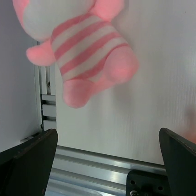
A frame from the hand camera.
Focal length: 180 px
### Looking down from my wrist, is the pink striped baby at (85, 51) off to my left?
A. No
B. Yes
B

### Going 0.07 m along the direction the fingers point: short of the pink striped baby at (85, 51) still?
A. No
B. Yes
B

